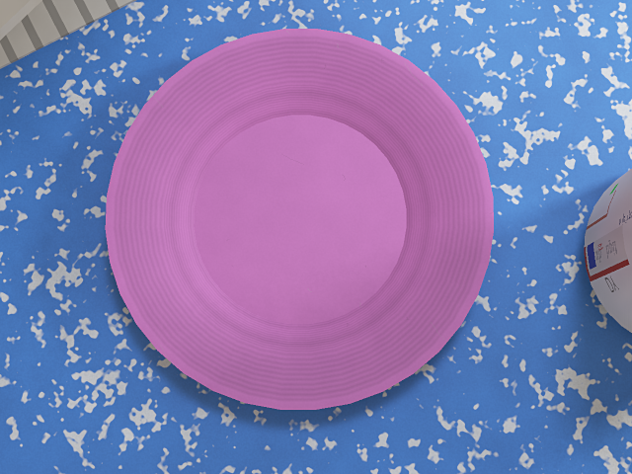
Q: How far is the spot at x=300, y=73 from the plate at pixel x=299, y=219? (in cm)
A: 6.3 centimeters
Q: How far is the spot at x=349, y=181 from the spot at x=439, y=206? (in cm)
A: 4.0 centimeters
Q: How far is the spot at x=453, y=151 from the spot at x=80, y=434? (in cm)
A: 19.4 centimeters
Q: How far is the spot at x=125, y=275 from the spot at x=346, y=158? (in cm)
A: 10.5 centimeters
